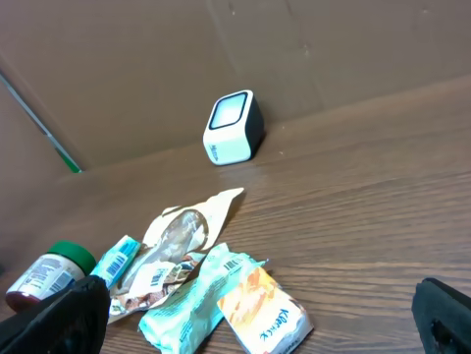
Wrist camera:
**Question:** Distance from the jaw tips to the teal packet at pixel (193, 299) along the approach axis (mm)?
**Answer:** Roughly 151 mm.

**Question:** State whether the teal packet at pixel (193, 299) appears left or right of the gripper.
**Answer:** Left, I think.

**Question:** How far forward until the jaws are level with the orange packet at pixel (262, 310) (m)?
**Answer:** 0.117 m or so.

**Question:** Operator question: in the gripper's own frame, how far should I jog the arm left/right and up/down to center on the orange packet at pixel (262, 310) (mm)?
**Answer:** Go 2 mm to the left and 134 mm down.

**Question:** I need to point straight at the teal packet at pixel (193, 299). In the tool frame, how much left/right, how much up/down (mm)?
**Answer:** The in-plane displacement from the gripper axis to the teal packet at pixel (193, 299) amounts to 67 mm to the left and 158 mm down.

